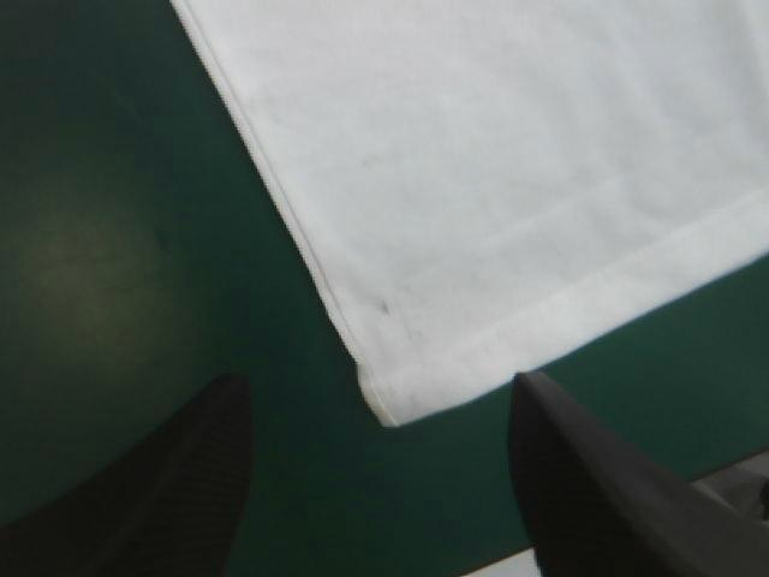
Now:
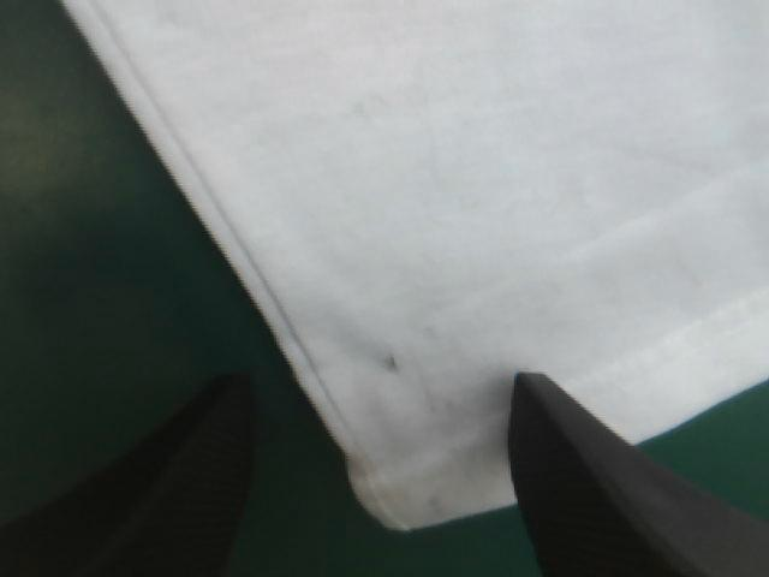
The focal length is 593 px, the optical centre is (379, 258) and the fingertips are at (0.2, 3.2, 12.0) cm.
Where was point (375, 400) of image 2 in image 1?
[375, 330]
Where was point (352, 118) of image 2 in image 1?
[361, 167]
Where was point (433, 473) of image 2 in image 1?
[410, 377]
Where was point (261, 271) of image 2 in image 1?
[311, 247]
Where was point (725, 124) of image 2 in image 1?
[568, 168]
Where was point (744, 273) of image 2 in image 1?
[599, 257]
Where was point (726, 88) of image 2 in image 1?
[564, 148]
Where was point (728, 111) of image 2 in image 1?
[568, 157]
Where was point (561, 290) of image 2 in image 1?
[483, 263]
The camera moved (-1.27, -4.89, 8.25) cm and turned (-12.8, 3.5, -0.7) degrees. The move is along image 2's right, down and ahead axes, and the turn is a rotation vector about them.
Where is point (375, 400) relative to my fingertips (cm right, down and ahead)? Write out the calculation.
Match in image 1: (375, 330)
Lens distortion: small
With the camera's turn undone = (375, 330) rotated by (12.8, -3.5, 0.7) degrees = (339, 197)
Disparity in y = 197 − 400 = -203 px
Pixels from centre = 197 − 258 = -61 px
Depth = (focal length × move down − pixels from centre × move ahead) / disparity = (593 × (-4.89) − (-61) × 8.25) / (-203) = (-2899.77 − (-503.25)) / (-203) = -2396.52 / (-203) = 11.8 cm
Right of the camera = (x − centre x) × depth / focal length = (375 − 379) × 11.8 / 593 = -0.1 cm
Down from the camera = (y − centre y) × depth / focal length = (400 − 258) × 11.8 / 593 = 2.8 cm
From the fingertips = (right, down, depth) − fingertips = (-0.1, 2.8, 11.8) − (0.2, 3.2, 12.0) = (-0.3, -0.4, -0.2) cm
Would closing now pinch that exact spot? yes
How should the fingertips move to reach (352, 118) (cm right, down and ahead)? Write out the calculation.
Match in image 1: (361, 167)
Lens distortion: small
With the camera's turn undone = (361, 167) rotated by (12.8, -3.5, 0.7) degrees = (324, 23)
Disparity in y = 23 − 118 = -95 px
Pixels from centre = 23 − 258 = -235 px
Depth = (focal length × move down − pixels from centre × move ahead) / disparity = (593 × (-4.89) − (-235) × 8.25) / (-95) = (-2899.77 − (-1938.75)) / (-95) = -961.02 / (-95) = 10.1 cm
Right of the camera = (x − centre x) × depth / focal length = (352 − 379) × 10.1 / 593 = -0.5 cm
Down from the camera = (y − centre y) × depth / focal length = (118 − 258) × 10.1 / 593 = -2.4 cm
From the fingertips = (right, down, depth) − fingertips = (-0.5, -2.4, 10.1) − (0.2, 3.2, 12.0) = (-0.7, -5.6, -1.9) cm
Would closing now pinch that exact spot? no
